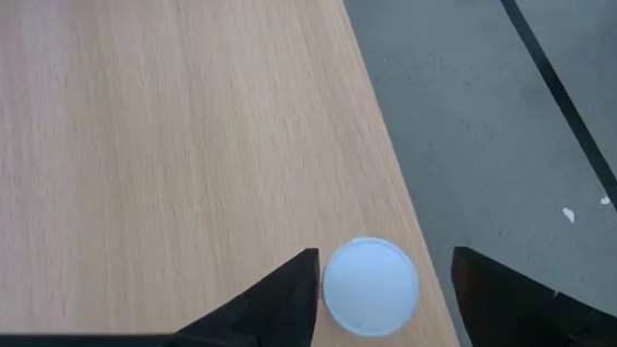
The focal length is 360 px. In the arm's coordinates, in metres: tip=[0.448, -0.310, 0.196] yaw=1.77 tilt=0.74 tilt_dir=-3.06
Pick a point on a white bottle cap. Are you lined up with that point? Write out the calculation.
White bottle cap: pixel (371, 285)
Spot straight below the gripper: (385, 261)
Offset right in the picture: about -0.005 m
Offset up in the picture: about -0.008 m
Picture right, in the arm's axes = (cos(yaw), sin(yaw)) = (cos(1.77), sin(1.77)) = (-0.198, 0.980)
Picture up, in the arm's axes = (-sin(yaw), cos(yaw)) = (-0.980, -0.198)
Move = offset right * picture right + offset up * picture up = -0.005 * (-0.198, 0.980) + (-0.008) * (-0.980, -0.198) = (0.009, -0.003) m
New position = tip + move = (0.448, -0.310) + (0.009, -0.003) = (0.457, -0.313) m
Length of the move = sqrt(0.009^2 + (-0.003)^2) = 0.009 m
Lined up (within 0.02 m)? 0.009 < 0.02, so yes
